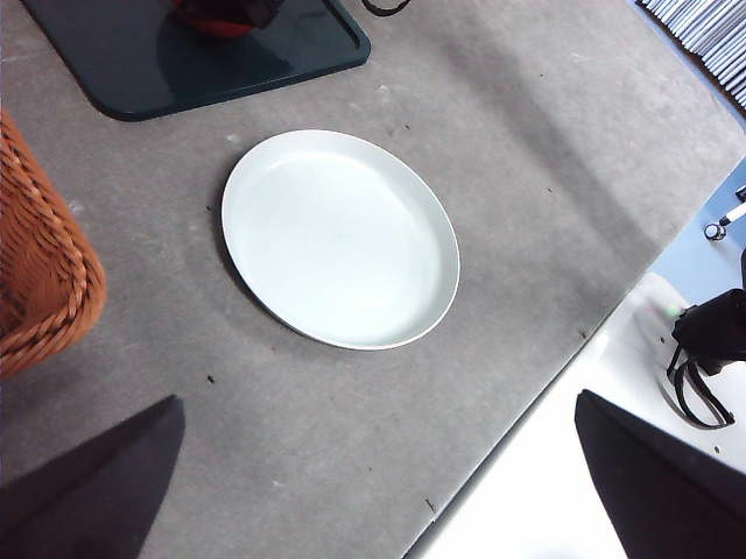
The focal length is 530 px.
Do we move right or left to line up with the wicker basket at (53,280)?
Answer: left
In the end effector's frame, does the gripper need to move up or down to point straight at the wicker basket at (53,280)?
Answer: down
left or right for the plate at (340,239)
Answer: left
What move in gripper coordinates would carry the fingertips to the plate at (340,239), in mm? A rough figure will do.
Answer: left: 32, down: 41 and forward: 285
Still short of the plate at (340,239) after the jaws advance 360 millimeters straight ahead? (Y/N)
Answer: N
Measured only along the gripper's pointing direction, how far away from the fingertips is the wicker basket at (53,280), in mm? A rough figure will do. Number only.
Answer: 139
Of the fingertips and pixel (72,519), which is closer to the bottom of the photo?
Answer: pixel (72,519)
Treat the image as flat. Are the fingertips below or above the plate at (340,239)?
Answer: below
